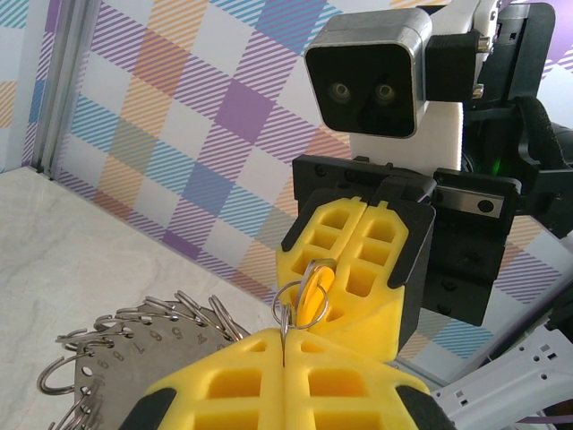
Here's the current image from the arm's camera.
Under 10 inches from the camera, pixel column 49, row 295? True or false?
false
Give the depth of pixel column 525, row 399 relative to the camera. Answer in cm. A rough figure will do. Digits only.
37
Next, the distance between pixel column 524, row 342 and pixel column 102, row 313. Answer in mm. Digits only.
551
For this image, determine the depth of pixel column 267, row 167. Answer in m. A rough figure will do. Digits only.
0.67
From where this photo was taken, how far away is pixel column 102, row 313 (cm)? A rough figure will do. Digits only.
51
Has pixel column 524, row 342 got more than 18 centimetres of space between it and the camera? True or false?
true
